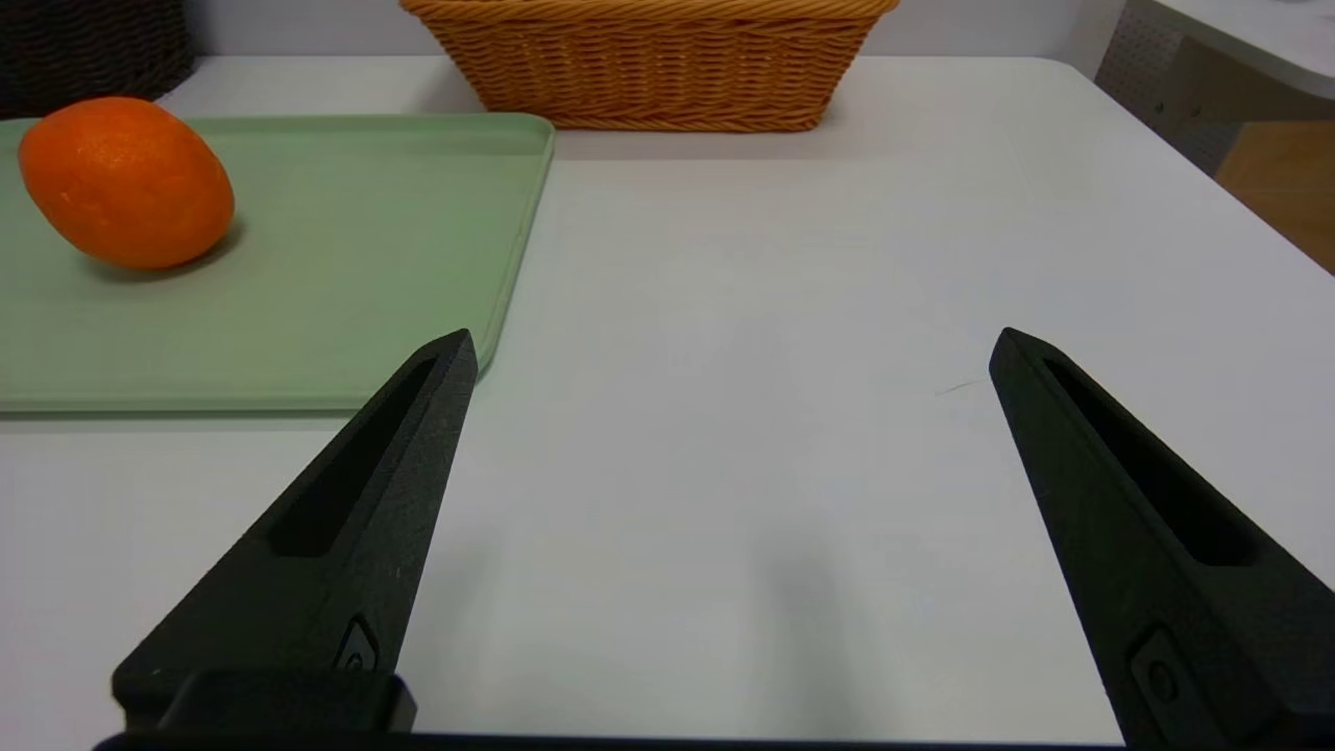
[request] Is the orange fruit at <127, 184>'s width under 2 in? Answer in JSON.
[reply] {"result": false}
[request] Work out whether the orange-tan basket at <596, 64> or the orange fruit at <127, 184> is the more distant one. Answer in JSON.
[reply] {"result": "orange-tan basket"}
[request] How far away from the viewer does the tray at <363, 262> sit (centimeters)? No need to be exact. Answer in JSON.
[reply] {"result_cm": 33}
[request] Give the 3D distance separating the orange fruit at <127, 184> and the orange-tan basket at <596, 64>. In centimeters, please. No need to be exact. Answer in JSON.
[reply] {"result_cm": 25}
